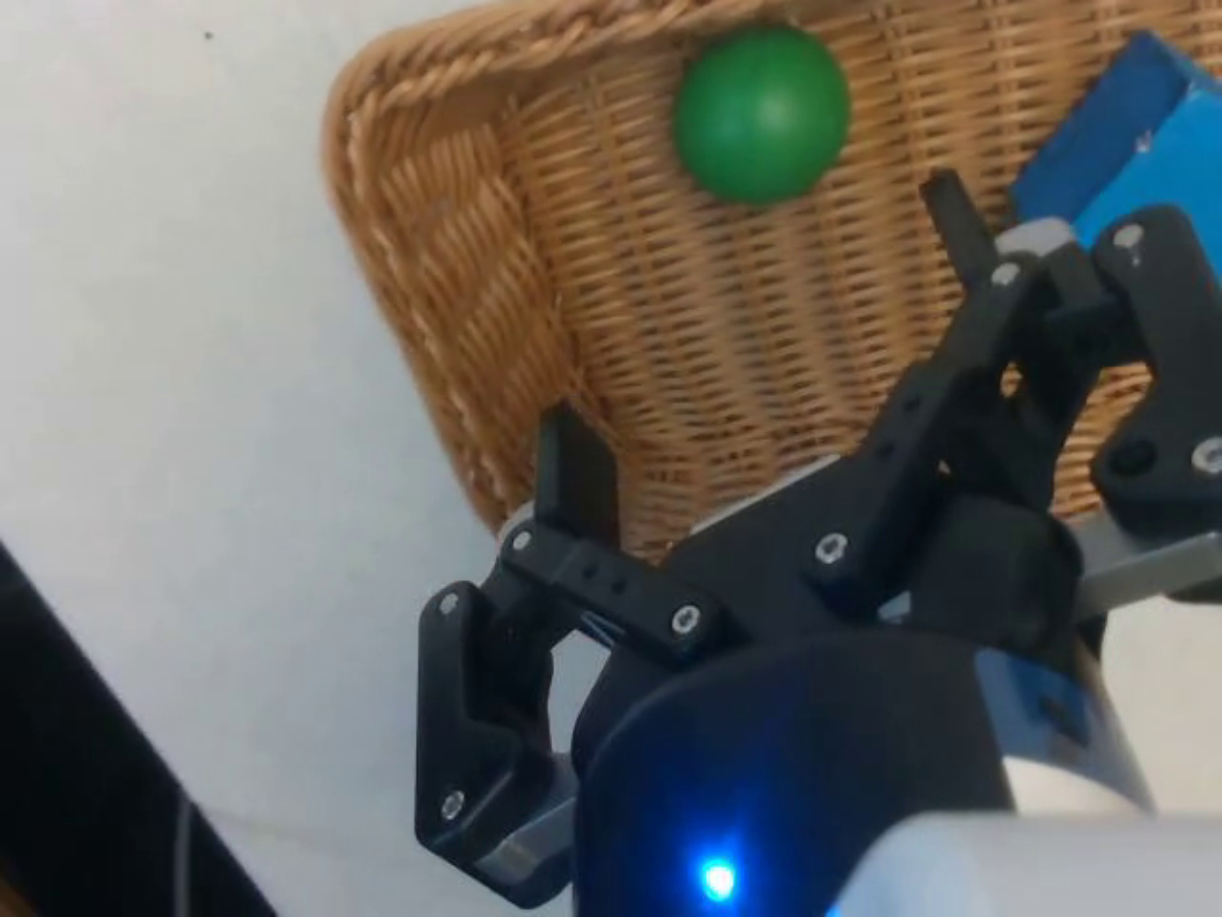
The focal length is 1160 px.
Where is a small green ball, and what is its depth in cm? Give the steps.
Location: (760, 109)
Edge pixels: (673, 115), (850, 115)
Span in pixels = 850 - 673 = 177 px
True span ~ 4.5 cm
Depth = focal length * true span / span in pixels = 1160 * 4.5 / 177 = 29.5 cm
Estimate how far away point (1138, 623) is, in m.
0.424
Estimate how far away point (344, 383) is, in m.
0.403
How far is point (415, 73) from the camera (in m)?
0.268
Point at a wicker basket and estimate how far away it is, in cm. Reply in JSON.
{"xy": [457, 304], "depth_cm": 32.1}
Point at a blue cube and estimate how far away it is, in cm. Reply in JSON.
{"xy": [1117, 119], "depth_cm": 27.8}
